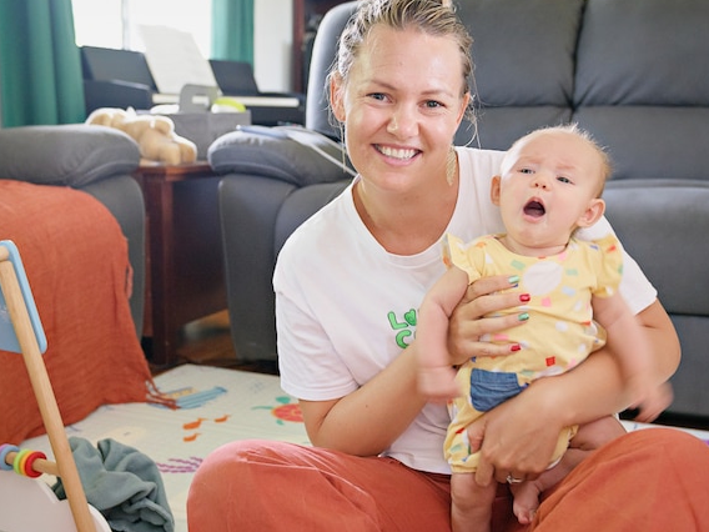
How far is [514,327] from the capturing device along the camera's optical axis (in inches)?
39.1

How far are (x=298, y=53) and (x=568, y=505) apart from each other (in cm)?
446

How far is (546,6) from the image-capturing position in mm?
2687

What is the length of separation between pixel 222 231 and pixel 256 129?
1.03ft

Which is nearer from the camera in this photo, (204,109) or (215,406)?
(215,406)

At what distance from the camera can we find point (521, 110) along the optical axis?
2645 millimetres

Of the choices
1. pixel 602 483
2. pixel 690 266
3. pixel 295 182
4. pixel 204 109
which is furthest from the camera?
pixel 204 109

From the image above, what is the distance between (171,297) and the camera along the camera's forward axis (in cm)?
245

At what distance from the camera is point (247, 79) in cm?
426

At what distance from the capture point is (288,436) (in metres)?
1.87

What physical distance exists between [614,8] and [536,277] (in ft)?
6.25

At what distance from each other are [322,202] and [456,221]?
3.68 ft

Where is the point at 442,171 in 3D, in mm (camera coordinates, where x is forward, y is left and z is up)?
(1122, -111, 118)

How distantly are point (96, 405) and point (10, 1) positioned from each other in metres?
1.53

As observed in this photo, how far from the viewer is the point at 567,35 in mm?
2663

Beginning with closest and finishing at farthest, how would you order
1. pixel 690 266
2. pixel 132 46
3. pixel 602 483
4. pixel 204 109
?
pixel 602 483, pixel 690 266, pixel 204 109, pixel 132 46

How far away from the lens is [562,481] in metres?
0.97

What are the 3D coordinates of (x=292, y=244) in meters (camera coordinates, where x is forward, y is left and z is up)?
(1.13, 0.08, 0.03)

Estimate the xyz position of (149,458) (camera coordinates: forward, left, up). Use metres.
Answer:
(1.55, 0.37, -0.34)

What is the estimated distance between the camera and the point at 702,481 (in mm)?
825

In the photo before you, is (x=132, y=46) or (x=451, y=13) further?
(x=132, y=46)

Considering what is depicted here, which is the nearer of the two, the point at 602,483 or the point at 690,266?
the point at 602,483

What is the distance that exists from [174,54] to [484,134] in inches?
59.9
